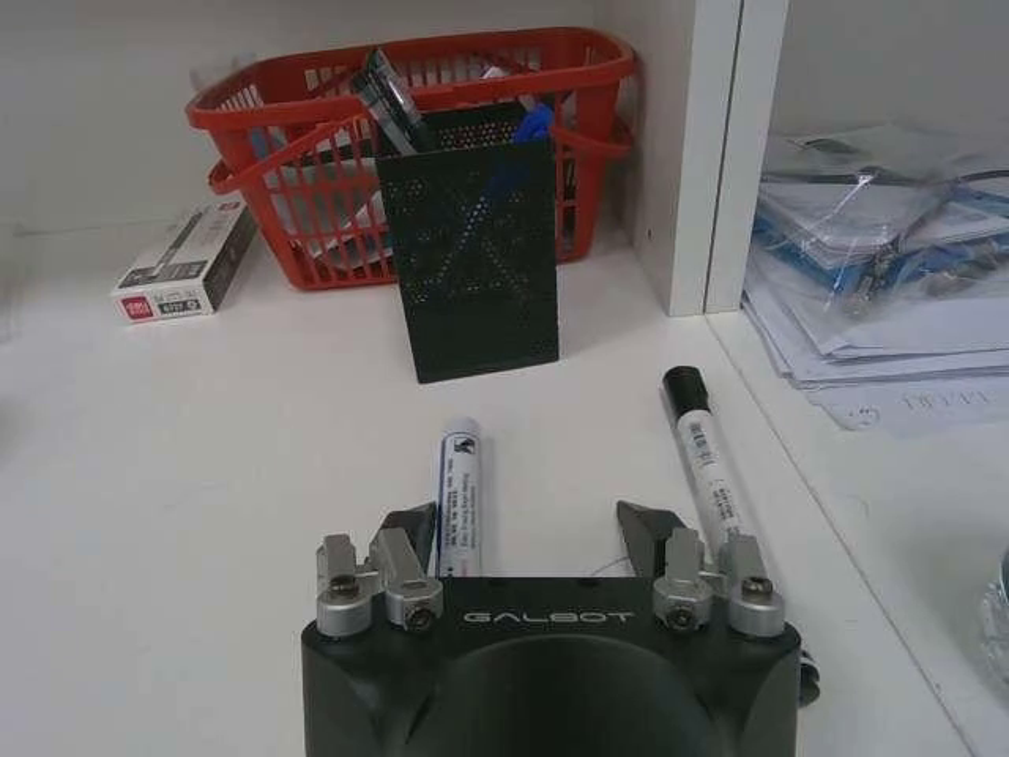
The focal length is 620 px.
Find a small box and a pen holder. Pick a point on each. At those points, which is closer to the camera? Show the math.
Small box: pixel (183, 276), depth ≈ 37.6 cm
Pen holder: pixel (467, 204), depth ≈ 25.5 cm
Comparison: 25.5 < 37.6
Closer: pen holder
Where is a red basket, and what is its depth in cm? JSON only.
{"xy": [295, 137], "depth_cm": 32.1}
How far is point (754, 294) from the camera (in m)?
0.329
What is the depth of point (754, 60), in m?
0.258
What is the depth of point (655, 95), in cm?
31.9
